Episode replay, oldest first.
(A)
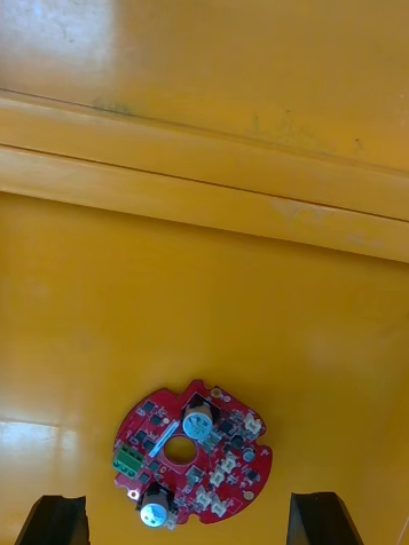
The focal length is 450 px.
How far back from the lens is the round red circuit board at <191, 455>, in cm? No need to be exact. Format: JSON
{"result_cm": 26}
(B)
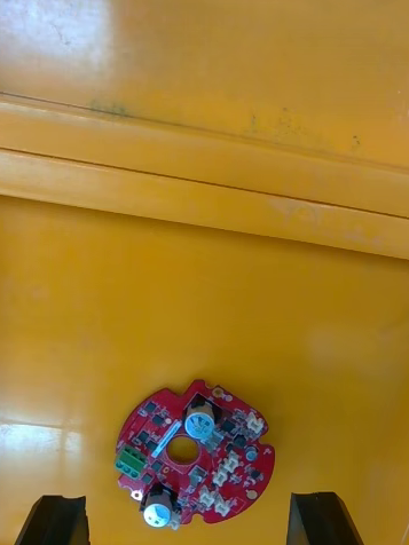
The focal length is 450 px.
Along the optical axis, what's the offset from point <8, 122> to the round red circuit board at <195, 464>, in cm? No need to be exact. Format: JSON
{"result_cm": 11}
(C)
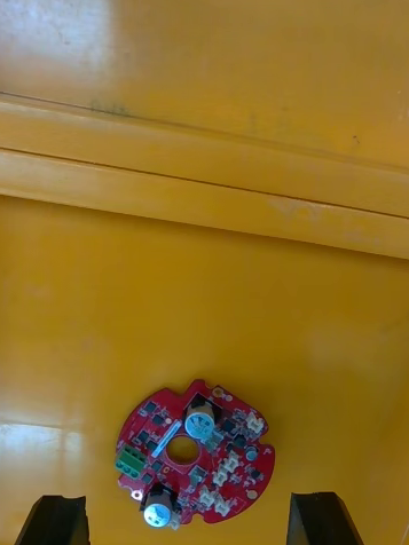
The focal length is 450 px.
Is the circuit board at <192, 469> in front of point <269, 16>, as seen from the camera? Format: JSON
{"result": false}
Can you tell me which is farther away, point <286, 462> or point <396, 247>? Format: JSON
{"result": "point <286, 462>"}
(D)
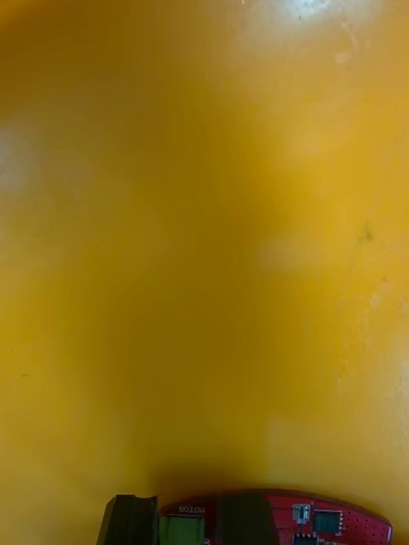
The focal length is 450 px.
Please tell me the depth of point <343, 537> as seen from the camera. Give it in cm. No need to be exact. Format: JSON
{"result_cm": 10}
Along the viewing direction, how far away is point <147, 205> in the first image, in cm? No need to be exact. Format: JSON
{"result_cm": 16}
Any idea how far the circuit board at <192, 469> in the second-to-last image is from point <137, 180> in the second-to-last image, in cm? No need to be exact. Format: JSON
{"result_cm": 18}
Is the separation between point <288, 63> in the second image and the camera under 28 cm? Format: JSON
{"result": true}
